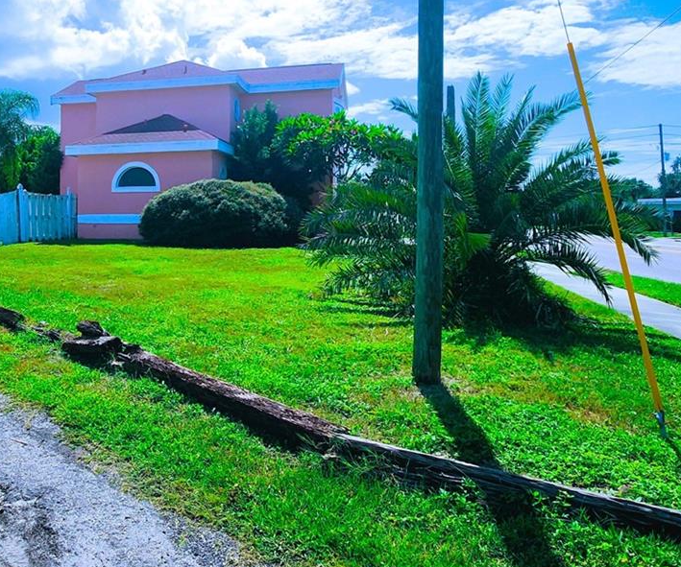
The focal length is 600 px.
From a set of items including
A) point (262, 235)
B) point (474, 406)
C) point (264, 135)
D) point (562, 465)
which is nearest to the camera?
point (562, 465)

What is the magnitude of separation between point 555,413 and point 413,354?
50.5 inches

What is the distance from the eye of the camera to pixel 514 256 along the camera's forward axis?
358 inches

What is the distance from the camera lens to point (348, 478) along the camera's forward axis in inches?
149

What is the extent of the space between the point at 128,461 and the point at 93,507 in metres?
0.56

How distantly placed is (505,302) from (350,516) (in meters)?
6.23

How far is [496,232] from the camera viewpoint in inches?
350

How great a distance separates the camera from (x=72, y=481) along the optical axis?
3558 millimetres

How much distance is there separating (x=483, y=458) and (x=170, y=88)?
26.2 meters

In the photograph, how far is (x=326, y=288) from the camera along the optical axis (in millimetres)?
9272

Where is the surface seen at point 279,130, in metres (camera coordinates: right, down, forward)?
(-2.67, -6.54, 25.06)

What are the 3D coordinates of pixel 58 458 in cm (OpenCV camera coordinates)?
(-188, 116, 384)

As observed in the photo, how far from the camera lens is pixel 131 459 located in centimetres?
388

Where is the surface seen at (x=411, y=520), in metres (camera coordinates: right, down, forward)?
(0.32, 1.22, 3.44)

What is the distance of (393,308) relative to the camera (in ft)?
31.2

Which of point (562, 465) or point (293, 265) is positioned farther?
point (293, 265)

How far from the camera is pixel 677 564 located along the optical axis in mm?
3280

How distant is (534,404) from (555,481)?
147 cm

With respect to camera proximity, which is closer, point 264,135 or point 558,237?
point 558,237

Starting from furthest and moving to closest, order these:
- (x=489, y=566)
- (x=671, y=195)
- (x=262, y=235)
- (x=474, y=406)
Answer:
(x=671, y=195) > (x=262, y=235) > (x=474, y=406) > (x=489, y=566)

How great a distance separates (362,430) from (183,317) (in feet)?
14.2

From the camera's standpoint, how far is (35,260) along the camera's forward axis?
1460cm

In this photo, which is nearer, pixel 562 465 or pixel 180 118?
pixel 562 465
